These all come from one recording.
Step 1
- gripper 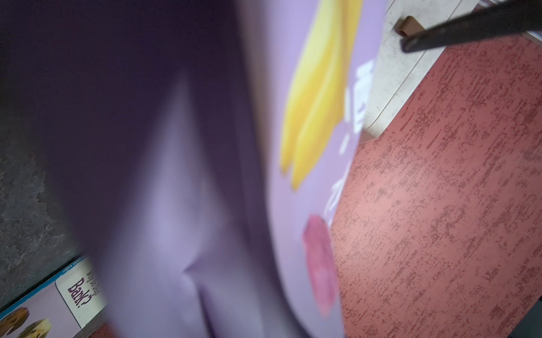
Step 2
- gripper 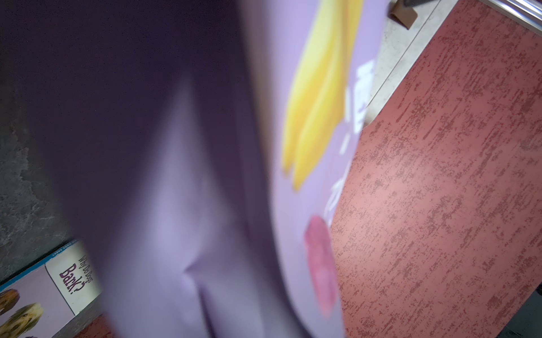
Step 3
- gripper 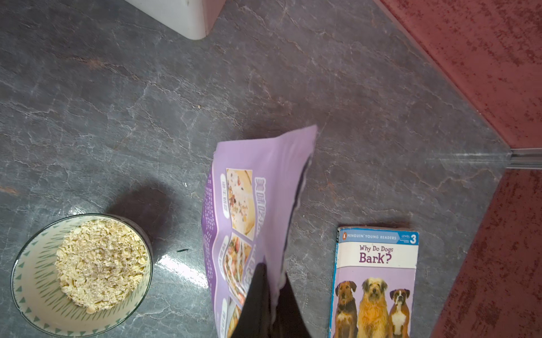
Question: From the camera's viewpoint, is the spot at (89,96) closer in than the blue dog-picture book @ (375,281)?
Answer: Yes

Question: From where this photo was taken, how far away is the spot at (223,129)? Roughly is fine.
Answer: Approximately 275 mm.

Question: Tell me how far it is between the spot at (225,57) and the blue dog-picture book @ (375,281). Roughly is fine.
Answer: It's about 422 mm.

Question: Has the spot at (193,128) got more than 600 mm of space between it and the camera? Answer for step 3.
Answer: No

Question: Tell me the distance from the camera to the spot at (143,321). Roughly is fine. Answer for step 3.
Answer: 257 mm, roughly.

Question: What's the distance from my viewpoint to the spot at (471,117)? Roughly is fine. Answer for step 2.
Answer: I'd say 537 mm.

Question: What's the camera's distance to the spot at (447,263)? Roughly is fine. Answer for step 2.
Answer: Maybe 575 mm.

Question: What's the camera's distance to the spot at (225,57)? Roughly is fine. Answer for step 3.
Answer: Maybe 273 mm.

